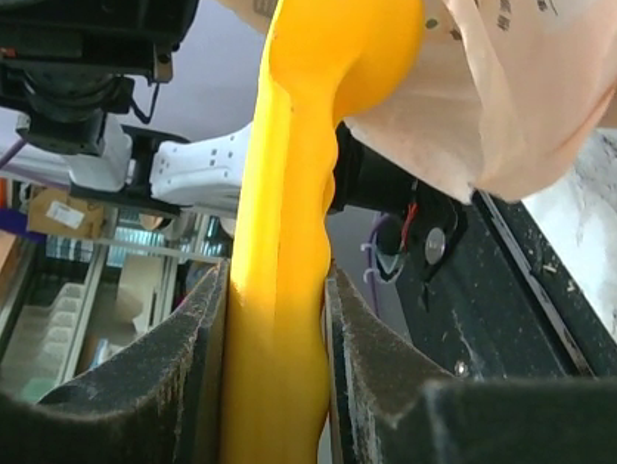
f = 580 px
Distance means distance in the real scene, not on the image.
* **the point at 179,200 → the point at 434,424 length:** 59.9 cm
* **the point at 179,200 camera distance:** 61.6 cm
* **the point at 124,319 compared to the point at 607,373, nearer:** the point at 607,373
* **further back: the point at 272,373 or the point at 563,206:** the point at 563,206
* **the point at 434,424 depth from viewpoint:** 3.7 cm
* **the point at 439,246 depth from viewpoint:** 46.0 cm
